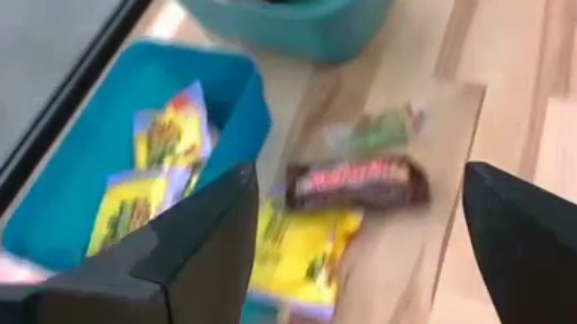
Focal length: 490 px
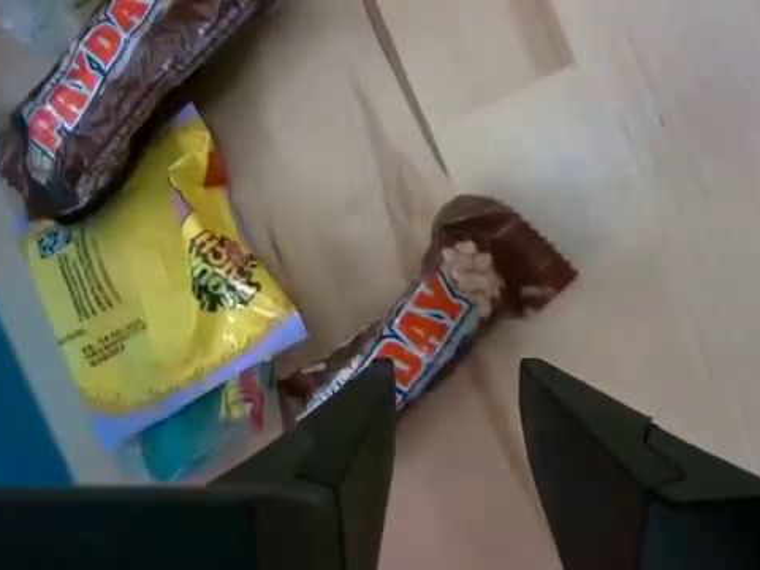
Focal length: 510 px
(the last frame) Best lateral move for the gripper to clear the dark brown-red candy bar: left.
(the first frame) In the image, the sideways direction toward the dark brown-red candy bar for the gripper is right.
